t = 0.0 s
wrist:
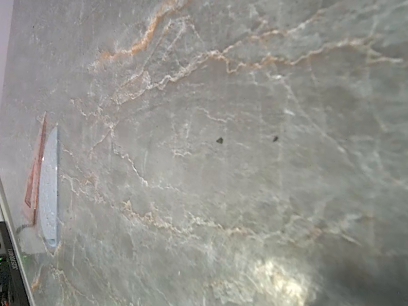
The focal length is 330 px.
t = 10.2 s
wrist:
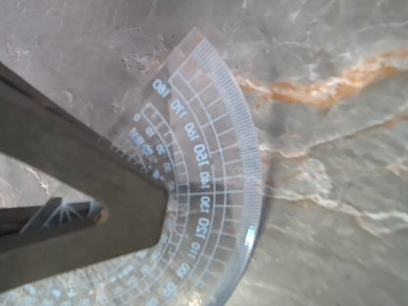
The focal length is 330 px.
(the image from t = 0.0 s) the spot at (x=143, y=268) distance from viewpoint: 7 in
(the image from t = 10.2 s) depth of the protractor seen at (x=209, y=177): 4 in
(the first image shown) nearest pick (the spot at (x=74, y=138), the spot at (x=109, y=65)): The spot at (x=109, y=65)
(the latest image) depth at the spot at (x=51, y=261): 3 in
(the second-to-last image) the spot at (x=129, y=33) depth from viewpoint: 8 in
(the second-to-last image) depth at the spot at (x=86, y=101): 10 in
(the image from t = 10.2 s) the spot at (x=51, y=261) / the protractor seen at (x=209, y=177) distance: 2 in
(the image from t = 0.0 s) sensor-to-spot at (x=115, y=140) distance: 8 in
